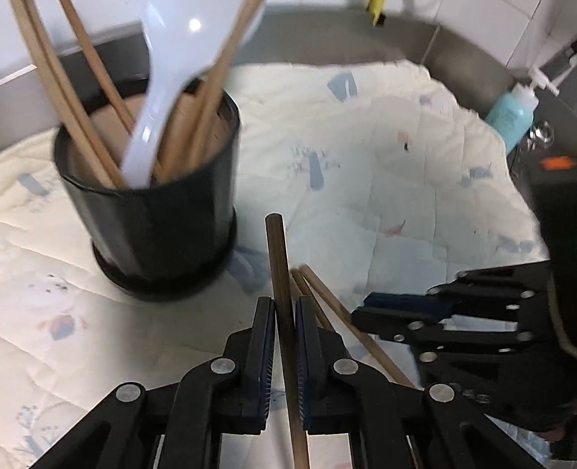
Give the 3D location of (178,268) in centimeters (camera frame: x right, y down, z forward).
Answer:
(-6.7, 2.1, 18.2)

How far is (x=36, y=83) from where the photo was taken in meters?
0.165

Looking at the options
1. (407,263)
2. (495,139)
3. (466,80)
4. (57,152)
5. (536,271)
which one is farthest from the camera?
(466,80)

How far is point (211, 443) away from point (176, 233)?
11.5 centimetres

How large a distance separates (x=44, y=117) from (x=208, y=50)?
16.5 centimetres

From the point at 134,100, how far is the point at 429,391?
20.6cm

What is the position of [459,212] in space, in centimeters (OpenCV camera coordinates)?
(18.7, -2.3, 30.6)

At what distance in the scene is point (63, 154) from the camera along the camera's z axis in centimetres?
12.7

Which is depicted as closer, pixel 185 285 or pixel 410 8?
pixel 185 285

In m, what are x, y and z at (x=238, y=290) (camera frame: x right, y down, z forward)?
(-0.035, 0.040, 0.218)

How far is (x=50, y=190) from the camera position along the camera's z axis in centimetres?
22.2

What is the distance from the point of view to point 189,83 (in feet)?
0.551

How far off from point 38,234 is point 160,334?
14.0cm

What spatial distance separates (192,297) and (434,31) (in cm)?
56.5

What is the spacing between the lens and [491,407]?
95 millimetres

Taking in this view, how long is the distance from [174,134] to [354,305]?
0.174 m

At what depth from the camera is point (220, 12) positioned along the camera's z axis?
14.4 centimetres

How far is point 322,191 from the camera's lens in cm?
28.3

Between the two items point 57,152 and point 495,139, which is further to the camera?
point 495,139

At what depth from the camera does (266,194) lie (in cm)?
26.9

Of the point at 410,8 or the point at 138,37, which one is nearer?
the point at 138,37

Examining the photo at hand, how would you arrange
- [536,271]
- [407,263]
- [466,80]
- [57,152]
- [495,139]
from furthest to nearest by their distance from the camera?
1. [466,80]
2. [495,139]
3. [407,263]
4. [536,271]
5. [57,152]

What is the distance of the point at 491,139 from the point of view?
363 mm
